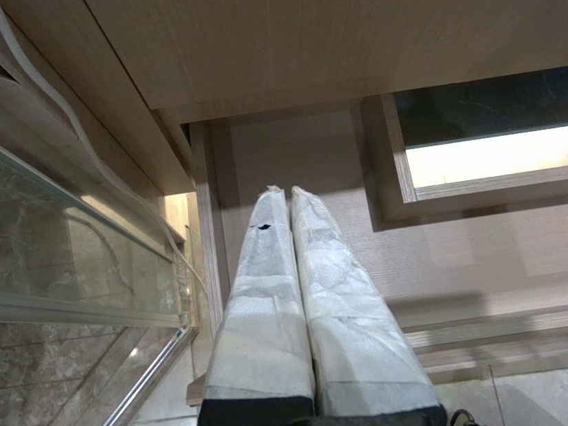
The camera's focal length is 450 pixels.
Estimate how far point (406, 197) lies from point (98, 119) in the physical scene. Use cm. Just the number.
38.8
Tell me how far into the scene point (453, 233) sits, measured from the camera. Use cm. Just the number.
69.7
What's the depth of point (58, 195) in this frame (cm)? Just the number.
42.5
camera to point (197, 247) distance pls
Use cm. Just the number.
92.4
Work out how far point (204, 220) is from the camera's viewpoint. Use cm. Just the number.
56.6
